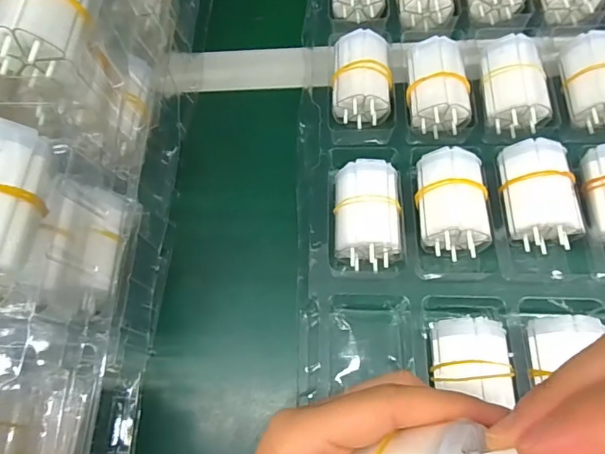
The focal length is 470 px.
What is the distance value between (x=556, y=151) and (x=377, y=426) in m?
0.205

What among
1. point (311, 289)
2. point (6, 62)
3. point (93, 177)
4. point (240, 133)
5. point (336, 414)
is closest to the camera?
point (336, 414)

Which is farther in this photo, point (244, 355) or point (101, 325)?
point (244, 355)

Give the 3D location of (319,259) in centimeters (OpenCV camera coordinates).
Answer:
(1.0, 1.9, 27.9)

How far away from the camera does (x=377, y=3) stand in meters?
0.361

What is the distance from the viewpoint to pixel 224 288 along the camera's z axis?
30.3 centimetres

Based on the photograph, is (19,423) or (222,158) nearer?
(19,423)

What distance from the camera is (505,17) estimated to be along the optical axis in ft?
1.169

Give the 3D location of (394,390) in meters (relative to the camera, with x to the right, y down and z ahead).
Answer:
(0.034, 0.060, 0.176)

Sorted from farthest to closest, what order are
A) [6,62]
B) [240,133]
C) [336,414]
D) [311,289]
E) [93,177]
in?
[240,133]
[311,289]
[93,177]
[6,62]
[336,414]

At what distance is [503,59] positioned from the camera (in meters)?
0.318

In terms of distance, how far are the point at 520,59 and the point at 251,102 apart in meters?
0.190

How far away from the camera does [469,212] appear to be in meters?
0.274

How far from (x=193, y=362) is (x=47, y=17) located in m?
0.198

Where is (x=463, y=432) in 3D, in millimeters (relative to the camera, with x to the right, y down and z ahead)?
(52, 67, 157)

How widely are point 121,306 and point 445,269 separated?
0.194 meters

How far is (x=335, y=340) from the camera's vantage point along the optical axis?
278 millimetres

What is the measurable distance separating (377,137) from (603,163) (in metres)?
0.137

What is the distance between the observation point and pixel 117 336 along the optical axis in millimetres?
259

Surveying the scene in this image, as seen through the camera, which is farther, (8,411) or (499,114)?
(499,114)

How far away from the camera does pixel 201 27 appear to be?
38.5cm

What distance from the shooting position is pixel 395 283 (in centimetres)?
29.3

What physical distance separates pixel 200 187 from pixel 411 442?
220 mm
